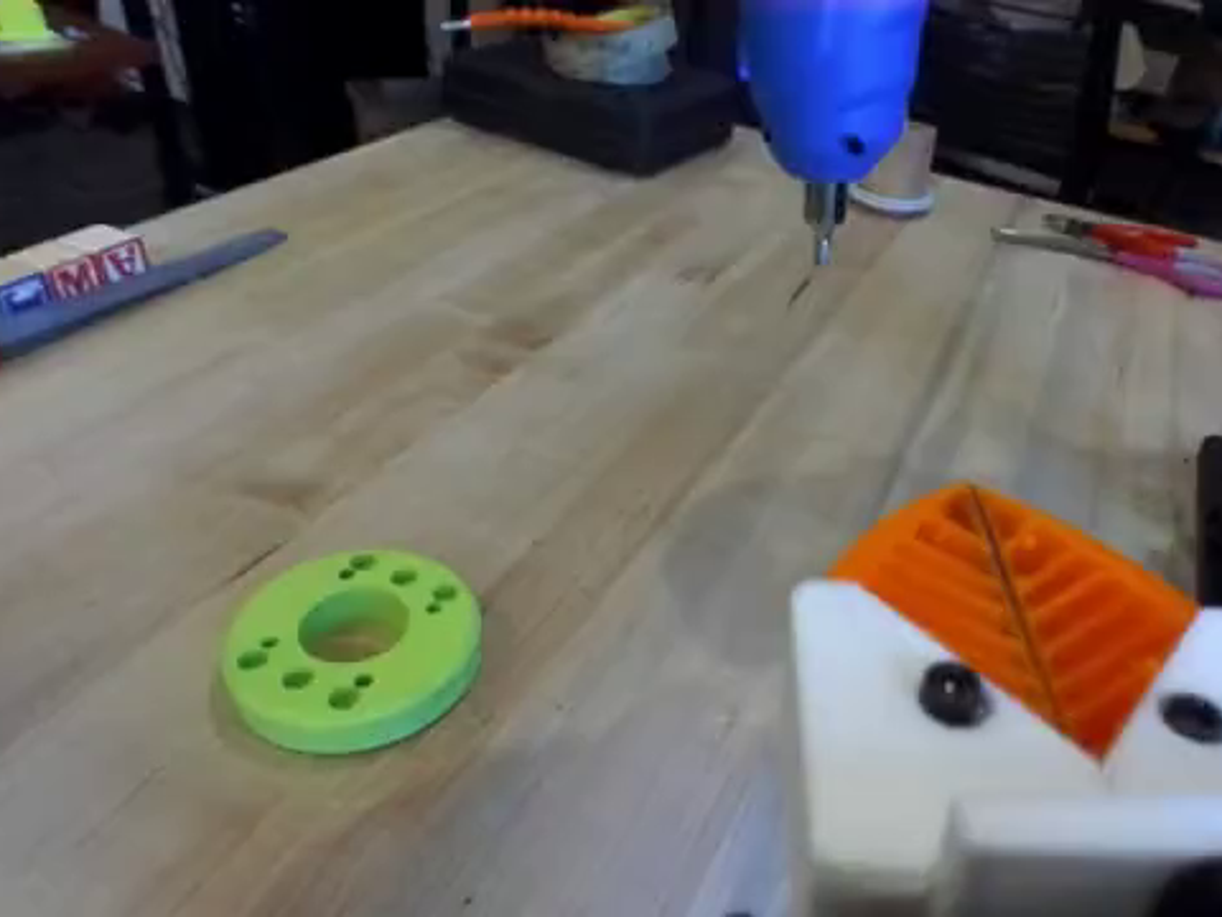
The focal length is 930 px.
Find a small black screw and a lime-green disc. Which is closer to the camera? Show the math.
Small black screw: pixel (950, 686), depth ≈ 11.1 cm
Lime-green disc: pixel (352, 640), depth ≈ 35.6 cm
Comparison: 11.1 < 35.6
Closer to the camera: small black screw
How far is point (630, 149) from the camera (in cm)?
79.7
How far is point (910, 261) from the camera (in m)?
0.736
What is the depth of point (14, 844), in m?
0.281
